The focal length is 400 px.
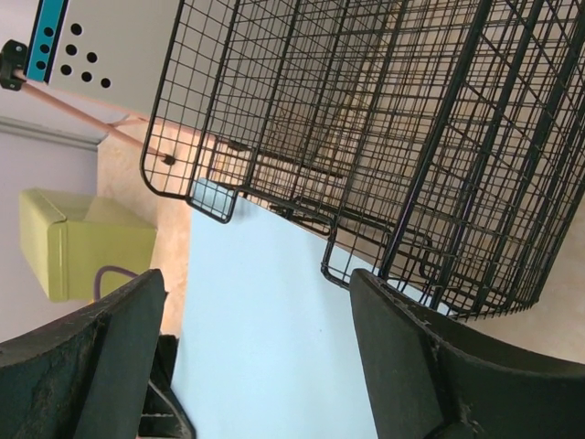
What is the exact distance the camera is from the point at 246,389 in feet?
1.03

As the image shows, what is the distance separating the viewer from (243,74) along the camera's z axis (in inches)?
12.82

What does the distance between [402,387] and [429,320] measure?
1.7cm

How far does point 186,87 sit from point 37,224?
0.57m

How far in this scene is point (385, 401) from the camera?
0.359 feet

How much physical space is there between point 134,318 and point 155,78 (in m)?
0.26

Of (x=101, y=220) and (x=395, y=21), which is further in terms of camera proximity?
(x=101, y=220)

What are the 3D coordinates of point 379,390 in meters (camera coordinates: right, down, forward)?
(0.025, 0.049, 0.114)

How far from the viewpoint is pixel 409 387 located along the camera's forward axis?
0.302ft

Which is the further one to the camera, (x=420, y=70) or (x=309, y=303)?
(x=420, y=70)

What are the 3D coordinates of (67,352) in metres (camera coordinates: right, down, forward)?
(-0.043, 0.026, 0.073)

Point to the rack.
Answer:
(428, 137)

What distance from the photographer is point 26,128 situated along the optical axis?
978 mm

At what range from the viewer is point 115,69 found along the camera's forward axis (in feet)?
0.96

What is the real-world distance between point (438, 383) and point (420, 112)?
1.243 ft

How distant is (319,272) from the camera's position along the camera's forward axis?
0.26 metres

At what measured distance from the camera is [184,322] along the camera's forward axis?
1.218ft

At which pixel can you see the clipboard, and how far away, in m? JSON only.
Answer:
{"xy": [272, 339], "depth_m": 0.290}

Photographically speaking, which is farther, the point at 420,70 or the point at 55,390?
the point at 420,70
